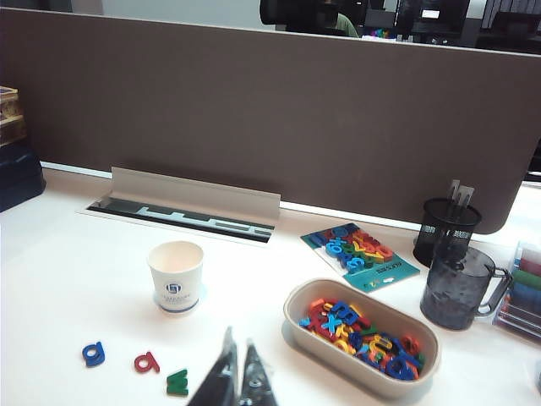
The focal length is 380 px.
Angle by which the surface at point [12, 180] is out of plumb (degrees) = 0
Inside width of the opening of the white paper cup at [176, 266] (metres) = 0.06
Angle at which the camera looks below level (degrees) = 28
